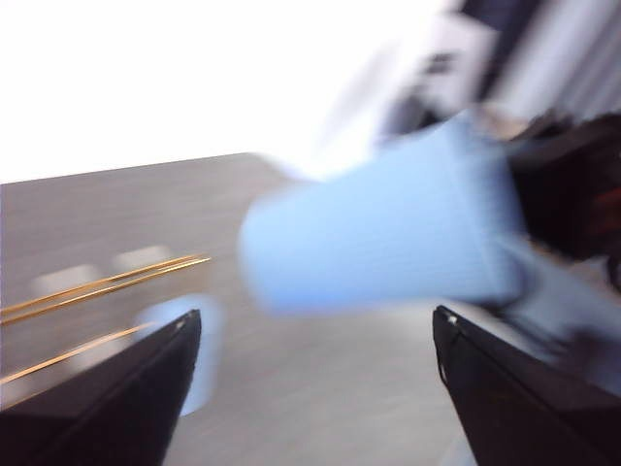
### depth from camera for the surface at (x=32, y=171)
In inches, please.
29.6 inches

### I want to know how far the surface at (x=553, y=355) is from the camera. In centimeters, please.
18.7 centimeters

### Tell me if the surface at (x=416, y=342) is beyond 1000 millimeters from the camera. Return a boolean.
False

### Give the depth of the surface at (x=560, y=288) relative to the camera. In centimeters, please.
18.7 centimeters

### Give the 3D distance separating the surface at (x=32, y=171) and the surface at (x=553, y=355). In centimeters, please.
82.8 centimeters

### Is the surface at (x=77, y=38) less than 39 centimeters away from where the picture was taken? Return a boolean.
False

